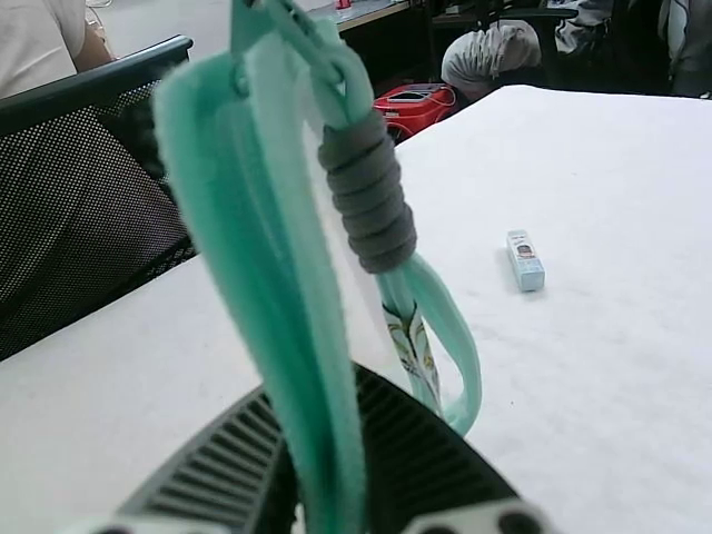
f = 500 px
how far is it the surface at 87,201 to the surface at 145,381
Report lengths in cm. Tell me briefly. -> Straight line: 30.4 cm.
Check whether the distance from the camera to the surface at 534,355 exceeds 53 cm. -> nope
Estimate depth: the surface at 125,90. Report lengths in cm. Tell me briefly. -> Roughly 54.1 cm from the viewpoint.
